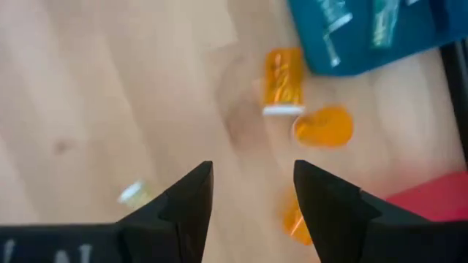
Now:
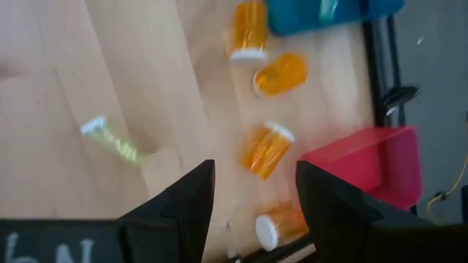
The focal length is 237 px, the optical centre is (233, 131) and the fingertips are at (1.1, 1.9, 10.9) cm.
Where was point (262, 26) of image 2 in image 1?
[296, 73]
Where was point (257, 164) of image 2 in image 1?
[299, 225]
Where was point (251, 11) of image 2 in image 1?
[283, 58]
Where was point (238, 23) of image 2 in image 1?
[269, 70]
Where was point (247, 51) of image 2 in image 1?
[280, 106]
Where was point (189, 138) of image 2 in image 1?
[225, 197]
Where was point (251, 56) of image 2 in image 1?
[285, 111]
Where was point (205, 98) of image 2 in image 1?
[239, 153]
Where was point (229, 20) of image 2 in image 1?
[260, 68]
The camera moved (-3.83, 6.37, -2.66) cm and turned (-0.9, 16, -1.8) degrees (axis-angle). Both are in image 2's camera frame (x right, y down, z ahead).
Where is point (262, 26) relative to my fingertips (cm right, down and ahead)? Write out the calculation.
In image 1: (296, 73)
Lens distortion: small
With the camera's turn undone = (296, 73) rotated by (0.9, -16, 1.8) degrees = (230, 72)
Shift in y = 72 - 26 = 46 px
Pixels from centre = 72 - 131 = -59 px
Depth = (focal length * move down - pixels from centre * move ahead) / shift = (237 * 6.37 - (-59) * (-2.66)) / 46 = (1509.69 - 156.94) / 46 = 1352.75 / 46 = 29.4 cm
Right of the camera = (x - centre x) * depth / focal length = (262 - 233) * 29.4 / 237 = 3.6 cm
Down from the camera = (y - centre y) * depth / focal length = (26 - 131) * 29.4 / 237 = -13.0 cm
Offset = (right, down, depth) - fingertips = (3.6, -13.0, 29.4) - (1.1, 1.9, 10.9) = (2.5, -14.9, 18.5) cm
If I closed now, would that point be between the fingertips? no
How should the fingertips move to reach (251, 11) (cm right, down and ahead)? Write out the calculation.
In image 1: (283, 58)
Lens distortion: small
With the camera's turn undone = (283, 58) rotated by (0.9, -16, 1.8) degrees = (218, 56)
Shift in y = 56 - 11 = 45 px
Pixels from centre = 56 - 131 = -75 px
Depth = (focal length * move down - pixels from centre * move ahead) / shift = (237 * 6.37 - (-75) * (-2.66)) / 45 = (1509.69 - 199.5) / 45 = 1310.19 / 45 = 29.1 cm
Right of the camera ≈ 2.2 cm
Down from the camera ≈ -14.9 cm
Offset = (right, down, depth) - fingertips = (2.2, -14.9, 29.1) - (1.1, 1.9, 10.9) = (1.1, -16.8, 18.2) cm
If I closed now, would that point be between the fingertips? no
